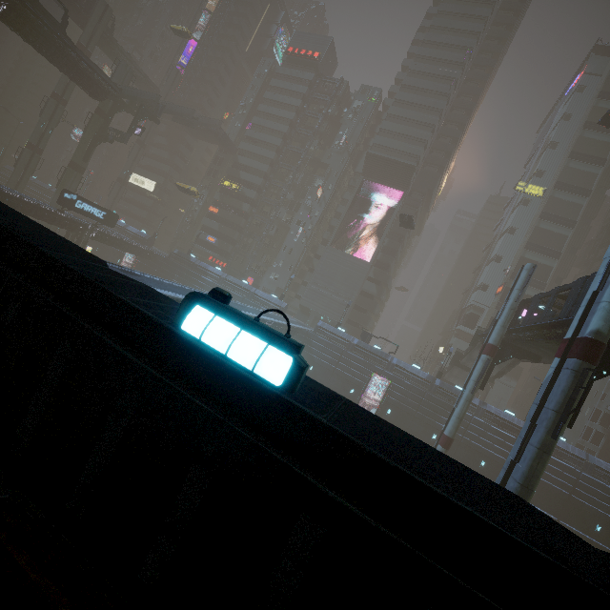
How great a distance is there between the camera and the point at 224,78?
244 ft

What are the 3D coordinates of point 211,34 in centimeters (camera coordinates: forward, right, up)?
(7488, -2305, 6633)

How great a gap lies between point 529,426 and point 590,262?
65.9 meters

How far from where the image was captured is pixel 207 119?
187ft

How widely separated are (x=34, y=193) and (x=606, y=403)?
4437 inches

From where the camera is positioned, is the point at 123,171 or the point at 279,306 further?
the point at 123,171

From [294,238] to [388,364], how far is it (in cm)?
3219

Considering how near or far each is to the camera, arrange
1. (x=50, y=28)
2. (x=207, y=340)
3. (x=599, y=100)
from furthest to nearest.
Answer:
(x=599, y=100) → (x=50, y=28) → (x=207, y=340)

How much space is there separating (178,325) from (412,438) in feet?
8.42

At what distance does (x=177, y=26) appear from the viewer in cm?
5312

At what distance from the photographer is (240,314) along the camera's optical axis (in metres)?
2.68

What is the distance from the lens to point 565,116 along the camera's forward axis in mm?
58250

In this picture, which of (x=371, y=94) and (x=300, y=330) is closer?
(x=300, y=330)

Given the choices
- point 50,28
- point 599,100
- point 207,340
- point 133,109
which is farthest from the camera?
point 599,100

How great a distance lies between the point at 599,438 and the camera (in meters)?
45.8

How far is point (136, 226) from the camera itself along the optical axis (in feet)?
236

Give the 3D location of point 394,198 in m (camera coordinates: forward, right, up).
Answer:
(69.88, 20.42, 24.35)

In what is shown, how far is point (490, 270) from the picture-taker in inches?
2275

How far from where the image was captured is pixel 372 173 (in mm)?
57125

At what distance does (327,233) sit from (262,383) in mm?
61230

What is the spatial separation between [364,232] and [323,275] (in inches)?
993

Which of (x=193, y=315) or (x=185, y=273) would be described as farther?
(x=185, y=273)

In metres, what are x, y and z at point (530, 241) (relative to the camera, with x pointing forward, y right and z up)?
(54.31, 40.14, 11.29)
